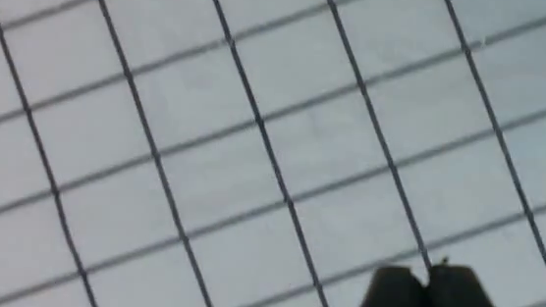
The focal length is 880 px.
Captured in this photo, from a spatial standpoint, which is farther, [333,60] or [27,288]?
[27,288]

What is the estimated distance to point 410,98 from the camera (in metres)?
0.368

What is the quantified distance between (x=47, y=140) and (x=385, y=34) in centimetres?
15.3

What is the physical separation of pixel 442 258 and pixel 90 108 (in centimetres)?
16.4

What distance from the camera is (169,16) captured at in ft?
1.280

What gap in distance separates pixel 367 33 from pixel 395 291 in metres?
0.276

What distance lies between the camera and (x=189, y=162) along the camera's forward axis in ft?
1.276

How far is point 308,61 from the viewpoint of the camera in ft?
1.238

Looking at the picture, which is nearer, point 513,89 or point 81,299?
point 513,89

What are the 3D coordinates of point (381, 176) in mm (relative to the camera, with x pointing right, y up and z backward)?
(45, -10, -371)

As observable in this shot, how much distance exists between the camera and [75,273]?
0.400 m

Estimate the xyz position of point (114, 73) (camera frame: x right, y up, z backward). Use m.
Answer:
(-0.067, 0.035, -0.396)

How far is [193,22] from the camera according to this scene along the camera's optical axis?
38.8cm

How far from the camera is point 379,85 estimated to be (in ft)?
1.217

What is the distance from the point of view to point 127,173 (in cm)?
39.5

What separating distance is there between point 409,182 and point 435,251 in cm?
3.1

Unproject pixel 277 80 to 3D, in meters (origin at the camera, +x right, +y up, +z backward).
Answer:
(0.002, 0.031, -0.380)

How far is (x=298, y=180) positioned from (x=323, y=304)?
5.3 cm

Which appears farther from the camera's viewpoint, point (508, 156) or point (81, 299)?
point (81, 299)

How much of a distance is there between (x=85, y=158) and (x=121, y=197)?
0.075 feet

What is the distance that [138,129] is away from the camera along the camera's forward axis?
0.394 meters
